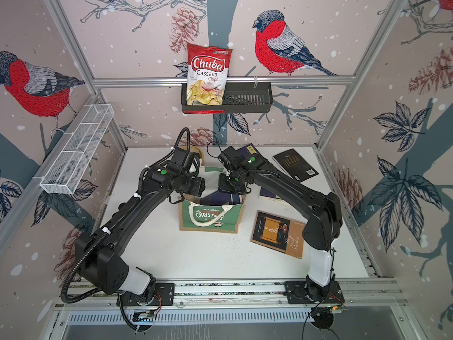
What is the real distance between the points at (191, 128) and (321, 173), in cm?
75.6
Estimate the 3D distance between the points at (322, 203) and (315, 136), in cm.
83.9
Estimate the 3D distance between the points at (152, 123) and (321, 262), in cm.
99.8
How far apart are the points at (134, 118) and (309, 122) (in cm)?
97.7
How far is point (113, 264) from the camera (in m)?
0.400
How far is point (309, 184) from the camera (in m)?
1.062
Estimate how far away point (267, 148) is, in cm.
120.4
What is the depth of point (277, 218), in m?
0.924
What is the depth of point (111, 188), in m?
1.108
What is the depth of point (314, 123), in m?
1.168
